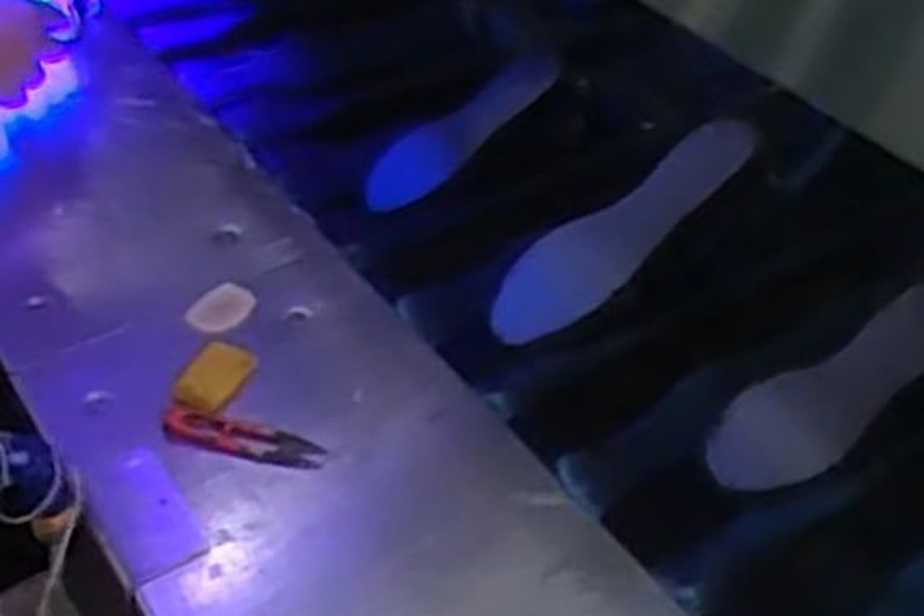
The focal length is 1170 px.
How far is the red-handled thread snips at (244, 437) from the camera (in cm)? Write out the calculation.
Endpoints: (162, 420), (325, 459)
True span ~ 10.2 cm
Span in the image = sqrt((325 - 162)**2 + (459 - 420)**2) = 168 px
Depth = focal length * true span / span in the image = 1170 * 10.2 / 168 = 71.0 cm
